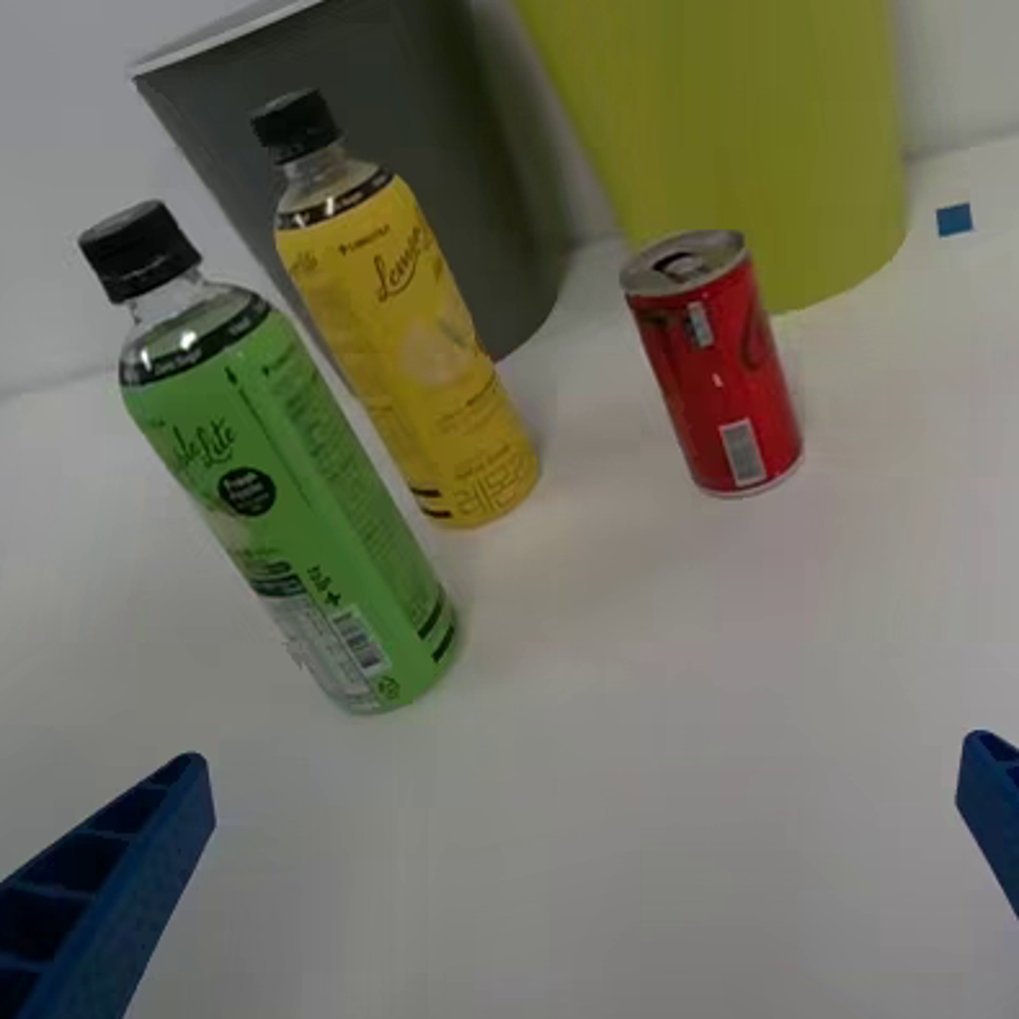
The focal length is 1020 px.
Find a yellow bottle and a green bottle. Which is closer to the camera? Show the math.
Yellow bottle: pixel (365, 261), depth ≈ 41.6 cm
Green bottle: pixel (230, 401), depth ≈ 32.8 cm
Depths: 32.8 < 41.6
Answer: green bottle
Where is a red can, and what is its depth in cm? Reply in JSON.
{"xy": [705, 326], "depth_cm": 39.1}
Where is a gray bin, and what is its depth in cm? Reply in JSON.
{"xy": [398, 55], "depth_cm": 52.5}
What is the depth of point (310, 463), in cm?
35.1
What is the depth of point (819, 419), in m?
0.47
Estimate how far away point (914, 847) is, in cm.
28.5
